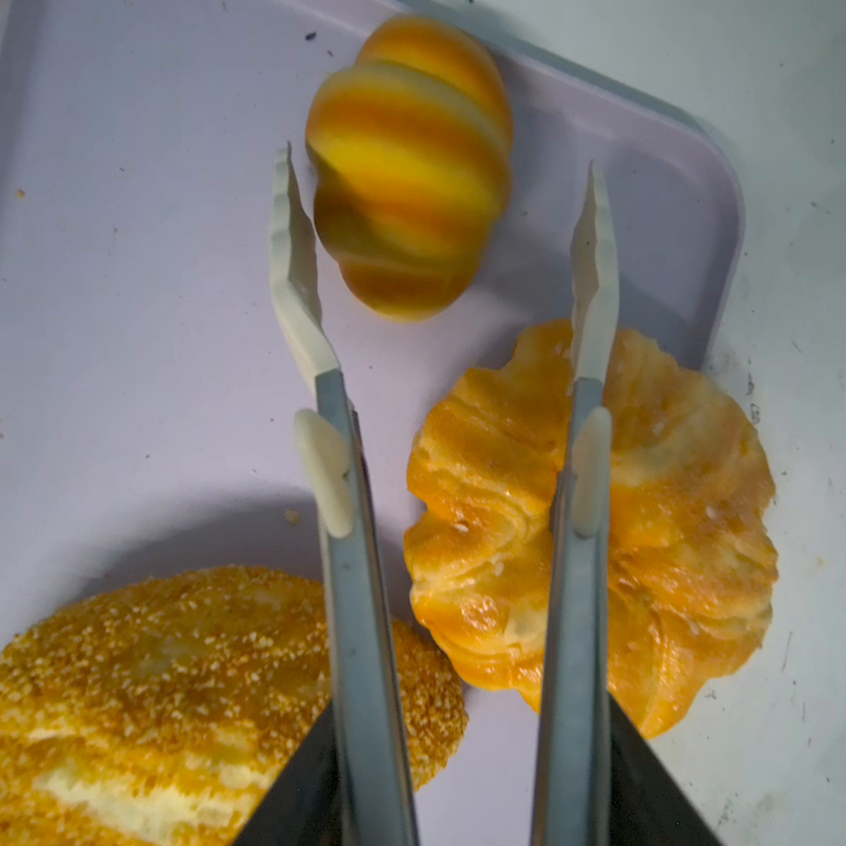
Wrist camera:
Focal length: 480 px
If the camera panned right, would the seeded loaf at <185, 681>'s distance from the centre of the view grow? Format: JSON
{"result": "yes"}
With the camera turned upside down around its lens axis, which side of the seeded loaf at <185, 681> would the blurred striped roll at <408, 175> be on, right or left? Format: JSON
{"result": "left"}
